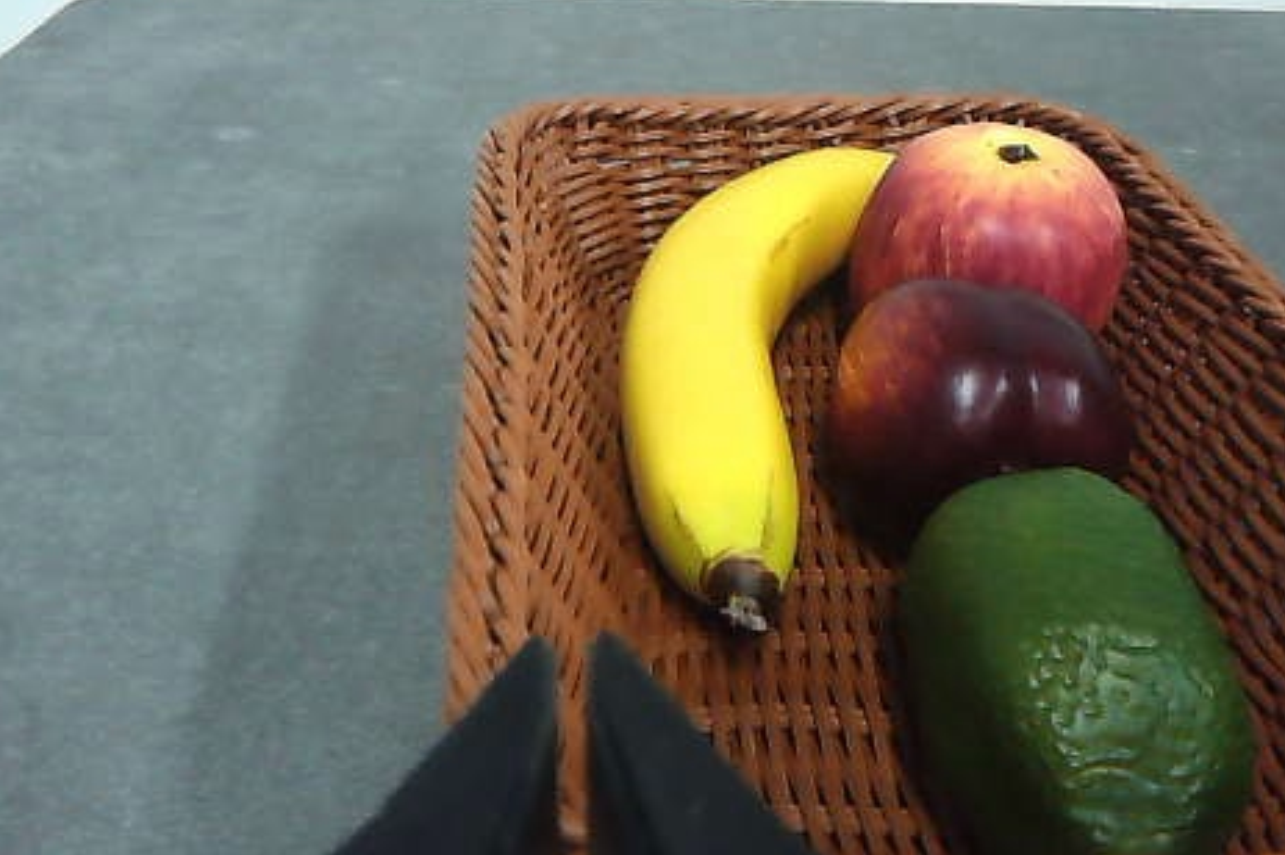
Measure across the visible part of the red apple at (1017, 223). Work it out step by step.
Real span: about 6.7 cm
Endpoints: (864, 209), (1129, 234)
Apparent span = sqrt((1129 - 864)^2 + (234 - 209)^2) = 266 px
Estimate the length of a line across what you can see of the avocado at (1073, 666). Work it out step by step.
Real span: about 6.0 cm
Endpoints: (898, 671), (1237, 663)
Apparent span = sqrt((1237 - 898)^2 + (671 - 663)^2) = 339 px
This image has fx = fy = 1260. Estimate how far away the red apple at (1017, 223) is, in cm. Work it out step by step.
Distance from the camera = focal length * real span / apparent span = 1260 * 6.7 / 266 = 31.7 cm
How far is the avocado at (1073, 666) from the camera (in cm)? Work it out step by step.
Distance from the camera = focal length * real span / apparent span = 1260 * 6.0 / 339 = 22.3 cm
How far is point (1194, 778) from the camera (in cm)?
19.7
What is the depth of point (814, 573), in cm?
29.3
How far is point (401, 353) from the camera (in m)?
0.385
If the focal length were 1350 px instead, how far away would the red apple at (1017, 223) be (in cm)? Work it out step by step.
Distance from the camera = focal length * real span / apparent span = 1350 * 6.7 / 266 = 34.0 cm
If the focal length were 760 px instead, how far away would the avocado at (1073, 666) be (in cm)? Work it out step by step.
Distance from the camera = focal length * real span / apparent span = 760 * 6.0 / 339 = 13.5 cm
